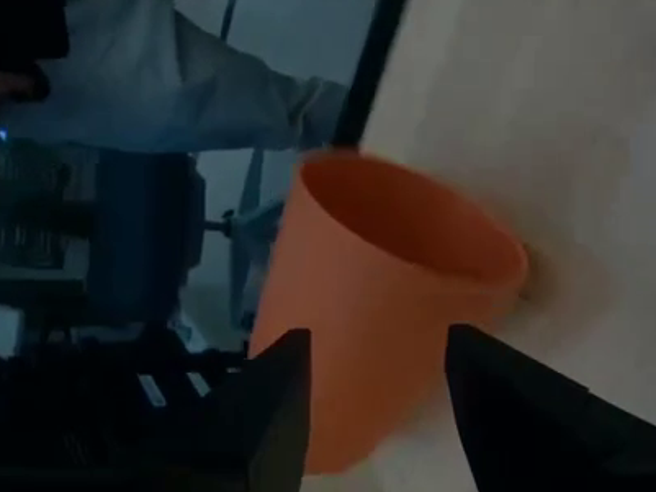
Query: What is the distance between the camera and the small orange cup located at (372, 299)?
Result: Approx. 16.8 centimeters.
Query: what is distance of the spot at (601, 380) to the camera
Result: Approx. 17.2 centimeters.
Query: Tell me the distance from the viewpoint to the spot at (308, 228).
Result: Approx. 17.7 centimeters.
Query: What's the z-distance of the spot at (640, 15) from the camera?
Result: Approx. 17.7 centimeters.
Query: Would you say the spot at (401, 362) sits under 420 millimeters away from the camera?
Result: Yes.
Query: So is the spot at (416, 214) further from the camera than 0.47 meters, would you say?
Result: No.
